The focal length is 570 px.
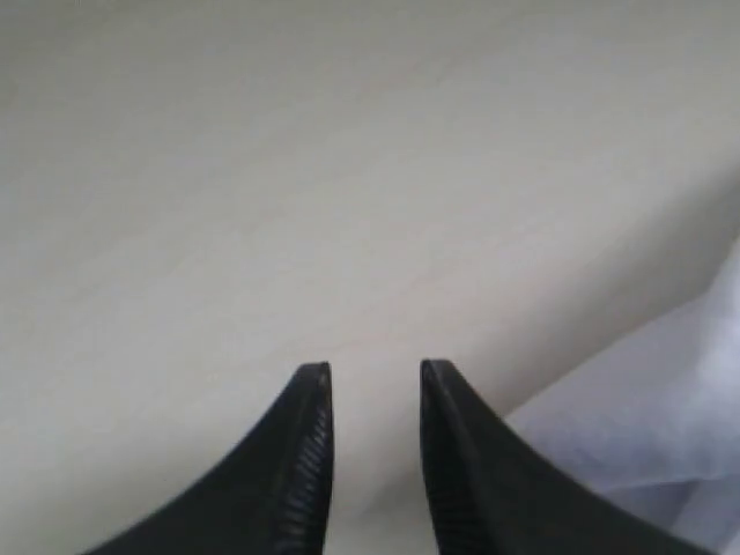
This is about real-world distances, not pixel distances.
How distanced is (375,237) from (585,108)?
0.234 ft

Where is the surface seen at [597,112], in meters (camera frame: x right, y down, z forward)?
(0.066, -0.040, 0.165)

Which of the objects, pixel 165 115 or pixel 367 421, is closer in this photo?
pixel 367 421

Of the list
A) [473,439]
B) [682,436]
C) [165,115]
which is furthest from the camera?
[165,115]

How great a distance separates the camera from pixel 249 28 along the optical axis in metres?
0.196

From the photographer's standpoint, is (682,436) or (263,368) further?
(263,368)

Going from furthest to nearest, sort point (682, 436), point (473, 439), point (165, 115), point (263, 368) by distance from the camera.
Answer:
point (165, 115) > point (263, 368) > point (682, 436) > point (473, 439)

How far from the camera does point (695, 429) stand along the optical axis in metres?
0.133

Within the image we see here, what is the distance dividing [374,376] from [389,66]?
0.318ft

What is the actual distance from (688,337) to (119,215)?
0.166 meters

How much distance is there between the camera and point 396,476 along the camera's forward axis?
0.144m

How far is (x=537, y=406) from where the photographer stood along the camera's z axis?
141 mm

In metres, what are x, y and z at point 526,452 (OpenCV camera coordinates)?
(0.023, 0.028, 0.081)

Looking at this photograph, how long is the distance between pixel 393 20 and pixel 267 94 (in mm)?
48

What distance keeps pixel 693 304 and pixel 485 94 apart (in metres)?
0.082

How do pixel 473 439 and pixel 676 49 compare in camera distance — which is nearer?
pixel 473 439

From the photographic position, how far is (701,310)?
0.468ft

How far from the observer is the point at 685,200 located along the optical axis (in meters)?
0.153

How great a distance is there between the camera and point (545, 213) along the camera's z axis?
0.519 feet

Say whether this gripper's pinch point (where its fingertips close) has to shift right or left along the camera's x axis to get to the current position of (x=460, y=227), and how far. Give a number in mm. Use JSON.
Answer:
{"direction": "right", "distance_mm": 25}

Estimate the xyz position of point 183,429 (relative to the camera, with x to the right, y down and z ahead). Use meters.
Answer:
(-0.051, 0.049, 0.157)

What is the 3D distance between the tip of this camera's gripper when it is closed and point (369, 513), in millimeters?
40

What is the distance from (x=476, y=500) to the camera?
6.9 cm

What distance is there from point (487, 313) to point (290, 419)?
0.251 ft

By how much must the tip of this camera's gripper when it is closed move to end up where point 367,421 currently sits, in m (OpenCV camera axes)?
(-0.002, 0.012, 0.030)

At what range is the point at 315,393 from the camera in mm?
100

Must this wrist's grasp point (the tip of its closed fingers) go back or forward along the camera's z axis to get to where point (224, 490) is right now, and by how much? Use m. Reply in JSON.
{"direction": "back", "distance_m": 0.048}
